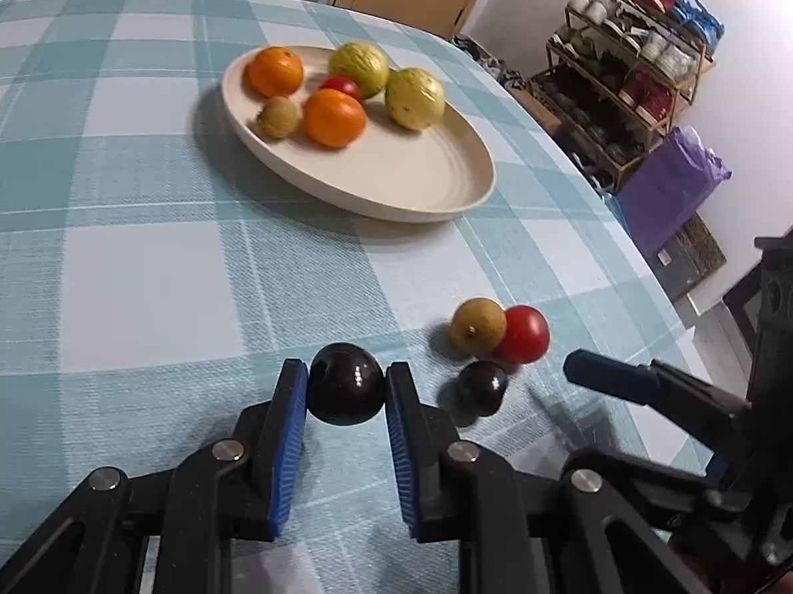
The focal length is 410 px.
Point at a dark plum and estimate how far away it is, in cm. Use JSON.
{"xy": [345, 393], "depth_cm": 11.4}
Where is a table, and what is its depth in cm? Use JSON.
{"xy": [25, 223], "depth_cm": 15.4}
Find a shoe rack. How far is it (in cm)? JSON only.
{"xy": [623, 70], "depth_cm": 132.6}
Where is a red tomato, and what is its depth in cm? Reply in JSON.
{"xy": [522, 334], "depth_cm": 19.4}
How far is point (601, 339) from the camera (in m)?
0.26
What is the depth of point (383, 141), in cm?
29.5
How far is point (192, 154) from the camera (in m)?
0.22
